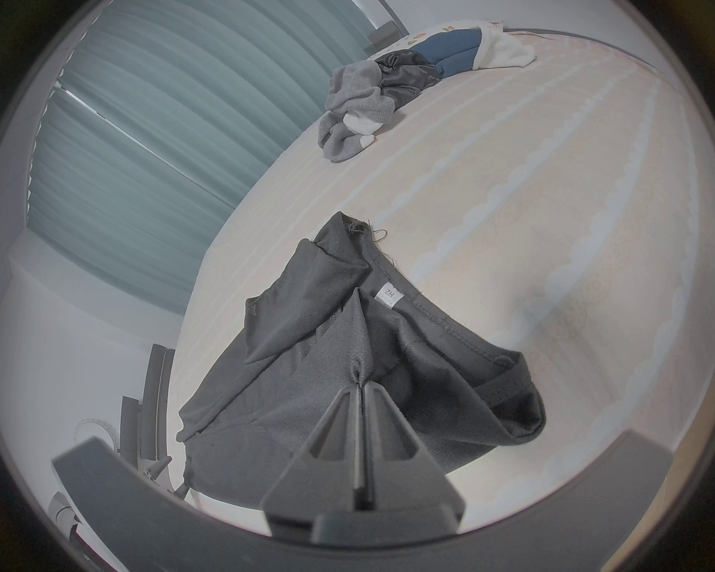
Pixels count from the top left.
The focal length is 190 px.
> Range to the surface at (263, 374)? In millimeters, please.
195 millimetres.
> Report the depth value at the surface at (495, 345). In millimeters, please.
89 millimetres.
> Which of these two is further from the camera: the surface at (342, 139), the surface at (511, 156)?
The surface at (342, 139).
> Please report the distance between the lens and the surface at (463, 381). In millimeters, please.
84 millimetres.
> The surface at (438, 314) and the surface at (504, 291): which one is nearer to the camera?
The surface at (504, 291).
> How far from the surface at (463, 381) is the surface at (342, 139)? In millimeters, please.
414 millimetres.
